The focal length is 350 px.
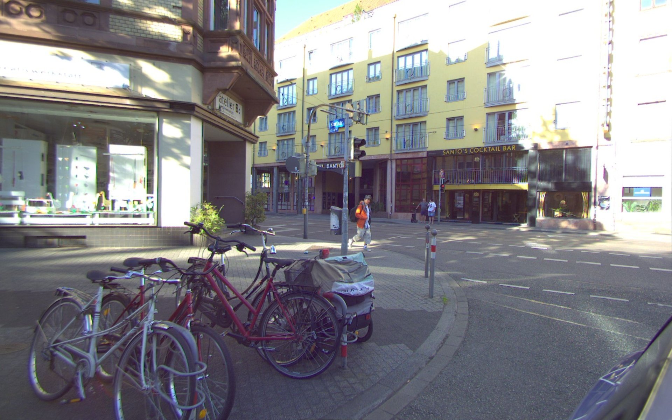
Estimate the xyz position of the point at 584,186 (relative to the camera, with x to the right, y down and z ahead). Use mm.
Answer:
(15428, -1160, 21160)

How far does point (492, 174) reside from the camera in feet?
80.6

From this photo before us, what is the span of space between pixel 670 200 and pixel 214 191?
23.6 meters

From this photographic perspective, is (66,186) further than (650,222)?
No

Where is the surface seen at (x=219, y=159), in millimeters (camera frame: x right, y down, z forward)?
(-3956, -1575, 12268)

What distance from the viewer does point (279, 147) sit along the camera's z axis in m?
37.2

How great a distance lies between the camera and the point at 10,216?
7864 mm

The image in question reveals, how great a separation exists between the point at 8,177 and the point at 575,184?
2627 centimetres

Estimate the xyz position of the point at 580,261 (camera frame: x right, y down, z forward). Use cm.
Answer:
(613, 131, 857)

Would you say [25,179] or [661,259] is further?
[661,259]

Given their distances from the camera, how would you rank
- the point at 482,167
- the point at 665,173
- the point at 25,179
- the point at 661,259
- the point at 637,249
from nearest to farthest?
the point at 25,179 < the point at 661,259 < the point at 637,249 < the point at 665,173 < the point at 482,167

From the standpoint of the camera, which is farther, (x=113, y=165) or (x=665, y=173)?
(x=665, y=173)

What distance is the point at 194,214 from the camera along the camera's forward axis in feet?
29.1

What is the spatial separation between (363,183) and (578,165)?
20670mm

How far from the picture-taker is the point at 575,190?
24608 millimetres

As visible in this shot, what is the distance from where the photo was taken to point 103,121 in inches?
408

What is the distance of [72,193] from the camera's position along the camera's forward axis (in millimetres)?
8137

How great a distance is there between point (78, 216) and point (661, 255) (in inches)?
594

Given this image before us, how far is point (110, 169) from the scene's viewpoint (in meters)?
8.79

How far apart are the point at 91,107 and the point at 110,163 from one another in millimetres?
1458

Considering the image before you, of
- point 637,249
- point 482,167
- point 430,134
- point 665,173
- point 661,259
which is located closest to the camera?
point 661,259

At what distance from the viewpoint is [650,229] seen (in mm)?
19373

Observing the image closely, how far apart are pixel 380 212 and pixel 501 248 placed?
18.9m
